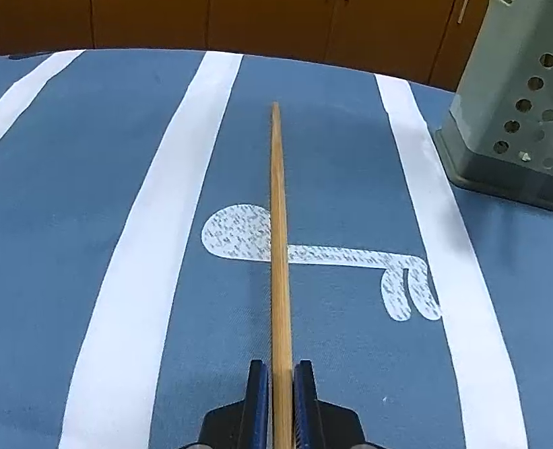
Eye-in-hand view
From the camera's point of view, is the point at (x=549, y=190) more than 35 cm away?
No.
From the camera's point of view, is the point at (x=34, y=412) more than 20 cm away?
No.
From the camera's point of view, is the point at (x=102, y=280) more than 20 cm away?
No.
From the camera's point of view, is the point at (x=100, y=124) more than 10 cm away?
Yes.
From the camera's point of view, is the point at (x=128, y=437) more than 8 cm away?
Yes.
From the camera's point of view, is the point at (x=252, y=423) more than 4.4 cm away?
Yes.
